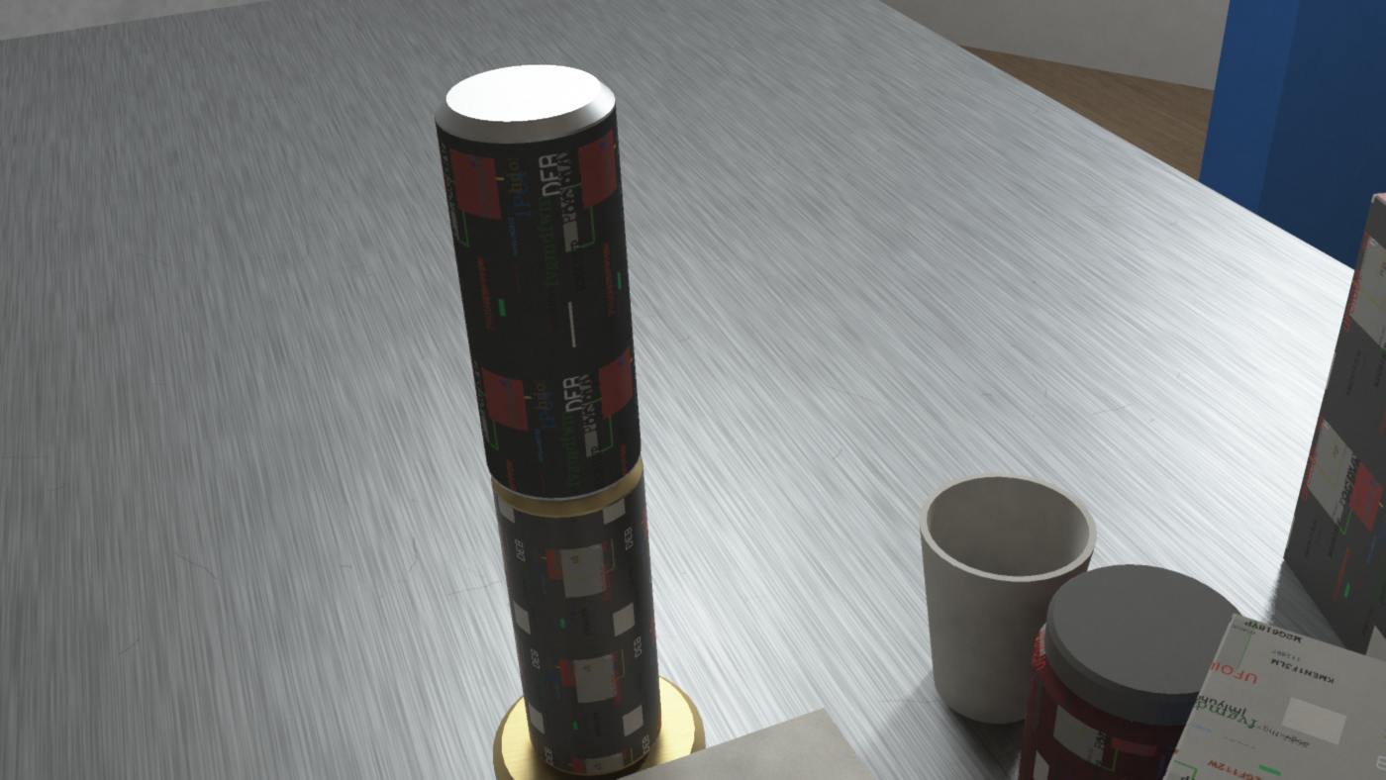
> which is nearer, the cup at <990, 607> or the jar at <1119, 673>
The jar
> What's the distance to the can at <584, 625> from the camera position in cm?
48.4cm
> Give the depth of the surface at <817, 727> relative to the camera. (in cm)
51.1cm
